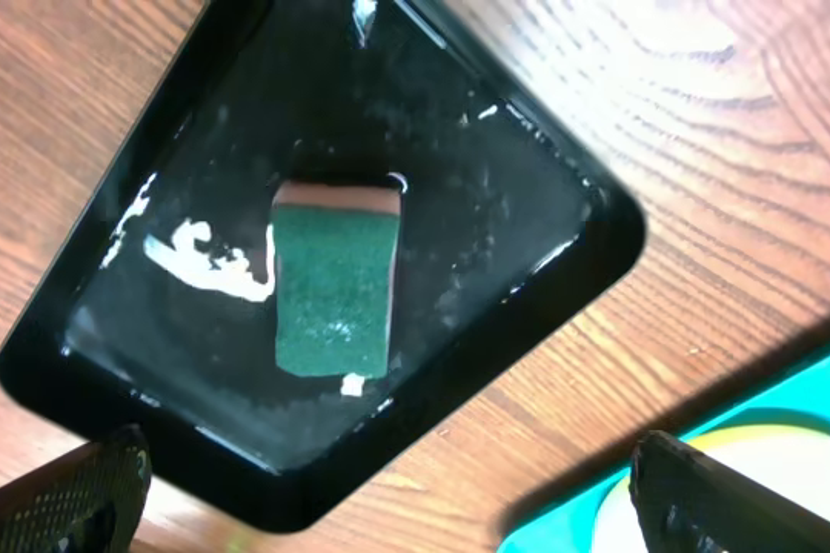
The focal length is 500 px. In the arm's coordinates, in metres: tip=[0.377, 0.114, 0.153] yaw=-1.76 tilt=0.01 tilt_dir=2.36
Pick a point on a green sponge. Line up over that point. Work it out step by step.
Green sponge: at (335, 284)
Where the gripper would land: (391, 219)
Error right in the image ≈ -0.025 m
Error up in the image ≈ -0.030 m
Image right, in the arm's axes = (cos(yaw), sin(yaw)) = (cos(-1.76), sin(-1.76)) = (-0.188, -0.982)
Image up, in the arm's axes = (-sin(yaw), cos(yaw)) = (0.982, -0.188)
Move = error right * image right + error up * image up = -0.025 * (-0.188, -0.982) + (-0.030) * (0.982, -0.188) = (-0.025, 0.030) m
Target = tip + move = (0.377, 0.114) + (-0.025, 0.030) = (0.352, 0.144) m
Length of the move = sqrt((-0.025)^2 + 0.030^2) = 0.039 m
Lined up to begin with (within 0.02 m)? 0.039 >= 0.02, so no
